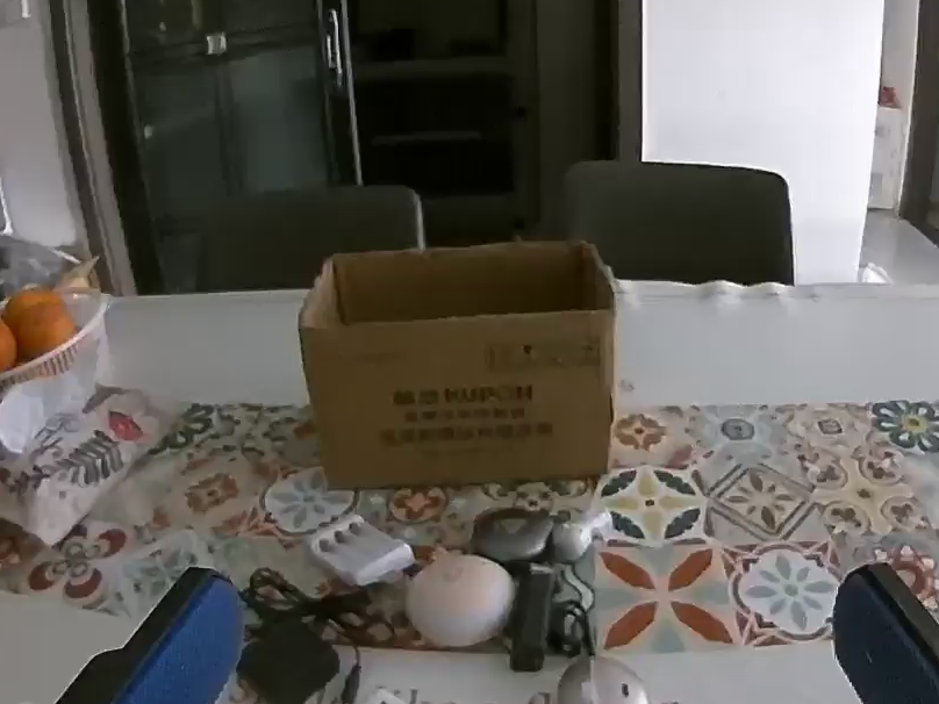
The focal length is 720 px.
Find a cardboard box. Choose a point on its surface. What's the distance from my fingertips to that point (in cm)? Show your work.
Where the fingertips would meet: pixel (540, 563), depth ≈ 12.9 cm
Cardboard box: pixel (450, 366), depth ≈ 50.6 cm
Forward = object depth - fingertip depth = 50.6 - 12.9 = 37.7 cm
Right of the fingertips ≈ -6.1 cm
Down from the fingertips ≈ -3.6 cm
Distance = √(forward² + right² + down²) = √(37.7² + (-6.1)² + (-3.6)²) = 38.4 cm
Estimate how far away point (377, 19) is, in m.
1.83
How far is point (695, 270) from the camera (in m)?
1.07
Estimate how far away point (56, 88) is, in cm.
157.7
